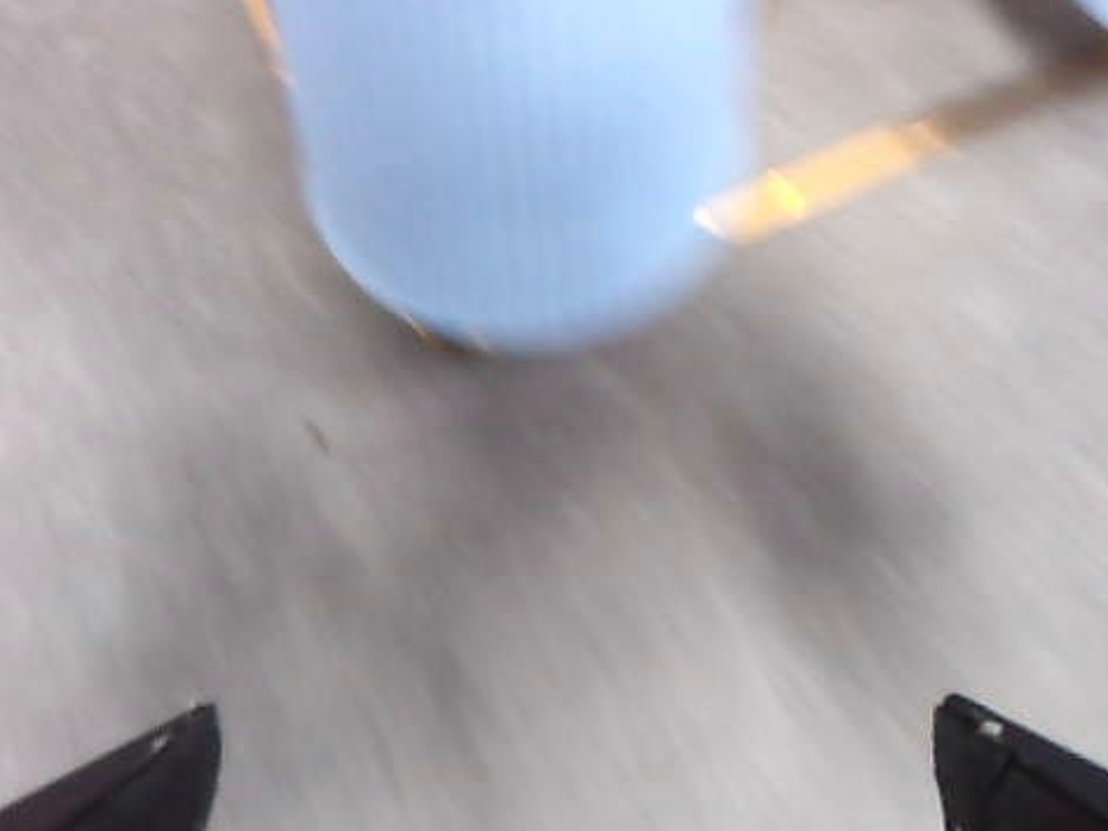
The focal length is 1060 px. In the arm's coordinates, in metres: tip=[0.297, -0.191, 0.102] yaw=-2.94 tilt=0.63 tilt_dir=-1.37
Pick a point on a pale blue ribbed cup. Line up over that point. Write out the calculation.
Pale blue ribbed cup: at (518, 122)
Going straight down, the gripper lands at: (581, 772)
Gap right in the image ≈ -0.009 m
Gap up in the image ≈ 0.091 m
Image right, in the arm's axes = (cos(yaw), sin(yaw)) = (cos(-2.94), sin(-2.94)) = (-0.980, -0.200)
Image up, in the arm's axes = (-sin(yaw), cos(yaw)) = (0.200, -0.980)
Move = gap right · image right + gap up · image up = -0.009 · (-0.980, -0.200) + 0.091 · (0.200, -0.980) = (0.027, -0.087) m
Target = tip + move = (0.297, -0.191) + (0.027, -0.087) = (0.324, -0.278) m
Distance to move = √(0.027² + (-0.087)²) = 0.091 m
Lined up already (within 0.02 m)? 0.091 ≥ 0.02, so no
